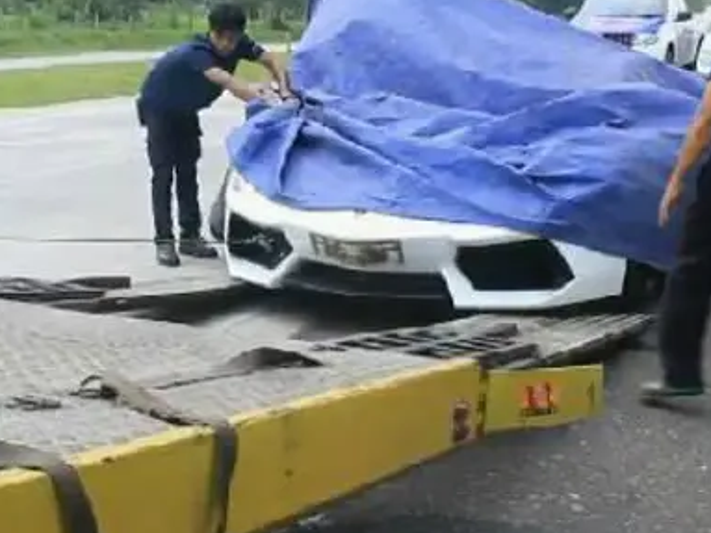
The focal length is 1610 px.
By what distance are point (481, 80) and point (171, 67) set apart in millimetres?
2208

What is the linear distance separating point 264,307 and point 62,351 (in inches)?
112

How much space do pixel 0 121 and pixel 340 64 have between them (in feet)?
47.6

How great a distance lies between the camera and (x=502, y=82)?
7556 millimetres

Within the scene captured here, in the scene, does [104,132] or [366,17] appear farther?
[104,132]

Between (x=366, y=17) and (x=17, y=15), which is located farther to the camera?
(x=17, y=15)

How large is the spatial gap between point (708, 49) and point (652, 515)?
56.6 feet

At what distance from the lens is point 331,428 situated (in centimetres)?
337

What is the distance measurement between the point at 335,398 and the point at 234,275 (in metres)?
3.52

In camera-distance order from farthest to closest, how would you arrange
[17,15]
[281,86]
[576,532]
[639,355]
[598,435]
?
1. [17,15]
2. [281,86]
3. [639,355]
4. [598,435]
5. [576,532]

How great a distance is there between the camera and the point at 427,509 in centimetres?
459

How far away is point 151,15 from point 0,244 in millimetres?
47734

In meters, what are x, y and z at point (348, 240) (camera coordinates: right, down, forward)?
(-0.03, -0.10, 6.37)

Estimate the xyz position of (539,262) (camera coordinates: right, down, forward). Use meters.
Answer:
(0.74, -0.02, 6.47)

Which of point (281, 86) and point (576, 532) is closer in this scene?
point (576, 532)

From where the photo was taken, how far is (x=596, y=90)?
7.25 m

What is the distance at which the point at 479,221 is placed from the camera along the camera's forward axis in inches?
251

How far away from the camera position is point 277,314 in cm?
672

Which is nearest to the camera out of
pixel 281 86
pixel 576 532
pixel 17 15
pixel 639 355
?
pixel 576 532

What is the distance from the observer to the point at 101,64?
37149mm

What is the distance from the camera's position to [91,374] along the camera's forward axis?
3.63 metres

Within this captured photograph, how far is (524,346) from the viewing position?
15.8 ft

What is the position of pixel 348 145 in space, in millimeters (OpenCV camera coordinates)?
(-32, -521, 6917)
